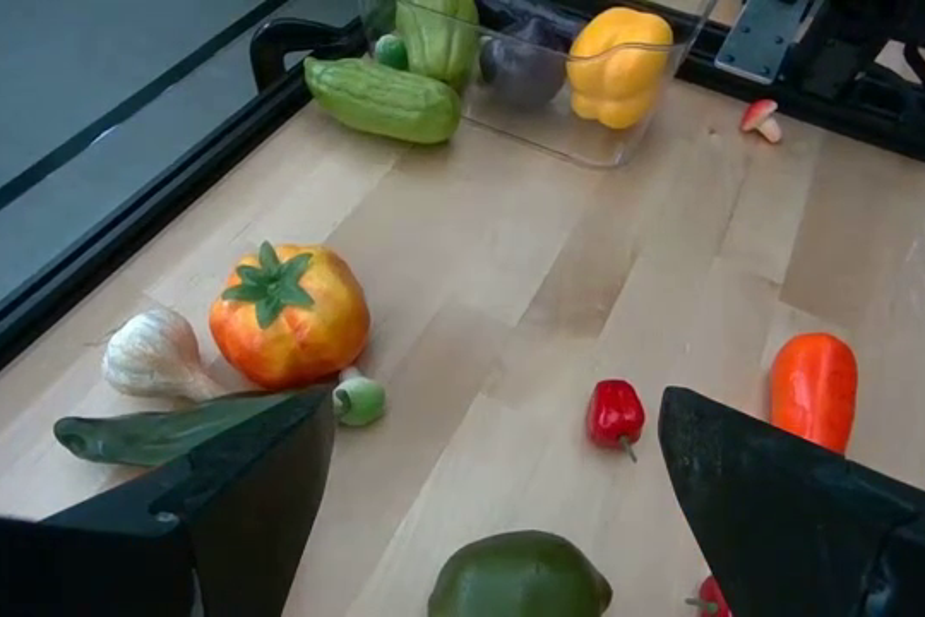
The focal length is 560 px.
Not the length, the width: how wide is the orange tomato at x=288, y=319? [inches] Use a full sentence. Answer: The true width of the orange tomato at x=288, y=319 is 3.0 inches.
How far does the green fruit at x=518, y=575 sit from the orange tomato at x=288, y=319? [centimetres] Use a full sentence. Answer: The 3D distance between the orange tomato at x=288, y=319 and the green fruit at x=518, y=575 comes to 15.5 centimetres.
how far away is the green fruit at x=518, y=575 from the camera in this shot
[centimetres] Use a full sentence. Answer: Along the camera's viewing axis, the green fruit at x=518, y=575 is 22.4 centimetres out.
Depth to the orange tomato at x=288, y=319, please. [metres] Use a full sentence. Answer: The orange tomato at x=288, y=319 is at a depth of 0.270 metres.
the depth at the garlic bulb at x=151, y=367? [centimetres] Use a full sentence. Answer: The garlic bulb at x=151, y=367 is at a depth of 28.1 centimetres.
